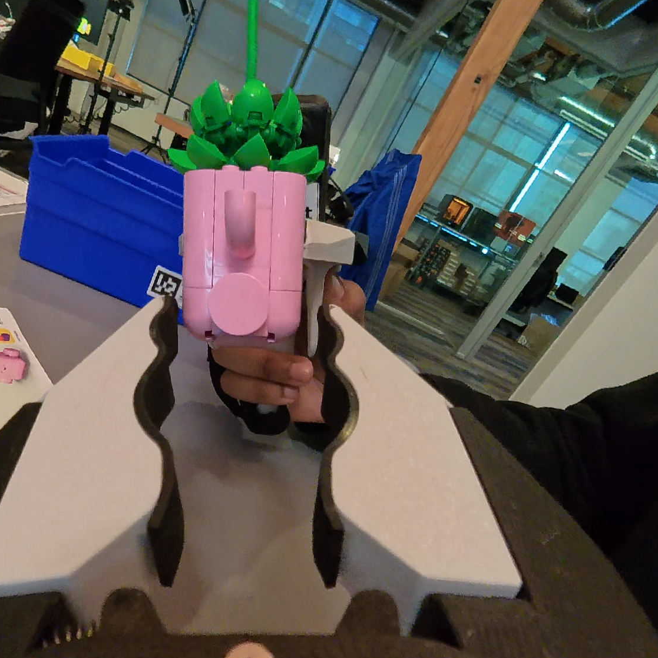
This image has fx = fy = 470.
Give me the depth of the point at (228, 498). Measure in cm.

Somewhere near 25.9 centimetres.

Give me the depth of the point at (466, 122). Measure in cm.

Somewhere near 279.0 centimetres.

Give me the depth of the point at (192, 488). Measure in cm.

Somewhere near 25.1 centimetres.

